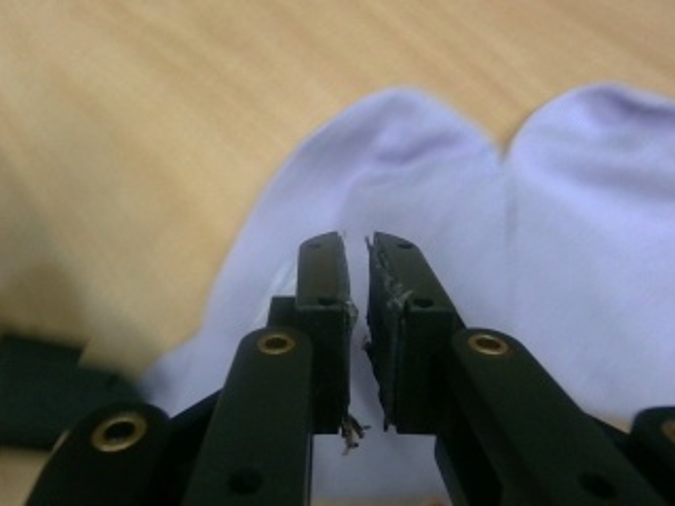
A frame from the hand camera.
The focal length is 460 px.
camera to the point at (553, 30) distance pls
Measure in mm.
202 millimeters.
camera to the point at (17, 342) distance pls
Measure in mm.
106 millimeters.
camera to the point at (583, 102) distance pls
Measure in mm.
185 millimeters.
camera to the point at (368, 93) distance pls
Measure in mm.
184 millimeters.
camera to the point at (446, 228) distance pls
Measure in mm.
158 millimeters.
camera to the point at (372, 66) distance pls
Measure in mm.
191 millimeters.
